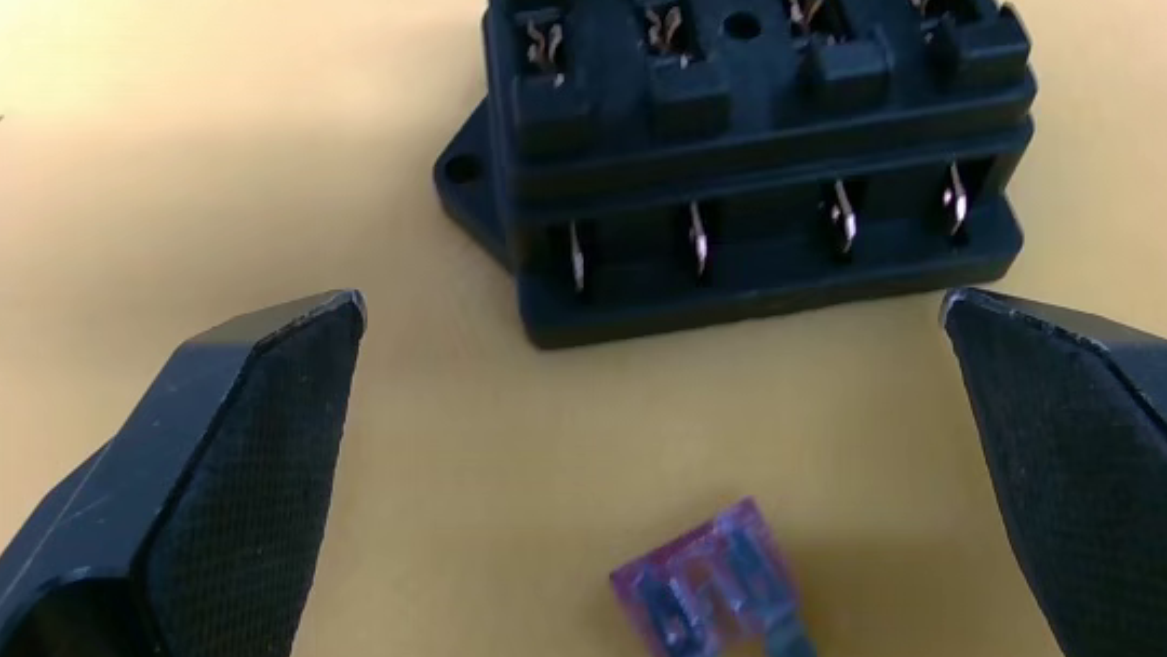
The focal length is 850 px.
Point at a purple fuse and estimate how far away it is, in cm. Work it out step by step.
Position in the image: (716, 617)
Edge pixels: (653, 654), (789, 579)
Span in the image = √((789 − 653)² + (654 − 579)²) = 155 px
Actual span ≈ 1.7 cm
Depth = focal length × actual span ÷ span in the image = 850 × 1.7 ÷ 155 = 9.3 cm
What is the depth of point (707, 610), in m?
0.095
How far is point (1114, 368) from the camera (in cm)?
7.2
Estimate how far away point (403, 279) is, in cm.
12.4
